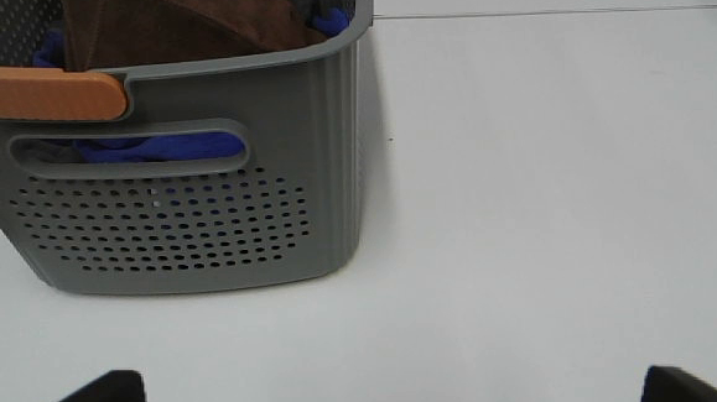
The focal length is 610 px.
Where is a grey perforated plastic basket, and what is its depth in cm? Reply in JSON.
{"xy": [187, 229], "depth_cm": 37.7}
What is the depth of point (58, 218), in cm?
36.5
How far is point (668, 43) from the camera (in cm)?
65.9
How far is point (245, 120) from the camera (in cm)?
32.1
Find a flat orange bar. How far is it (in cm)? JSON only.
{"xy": [56, 95], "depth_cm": 28.6}
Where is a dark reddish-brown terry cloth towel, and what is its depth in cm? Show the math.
Location: (175, 19)
Endpoints: (65, 25), (307, 25)
Size in pixels = 307 - 65 = 242 px
Real size ≈ 19.0 cm
Depth = focal length * real size / size in pixels = 610 * 19.0 / 242 = 47.9 cm
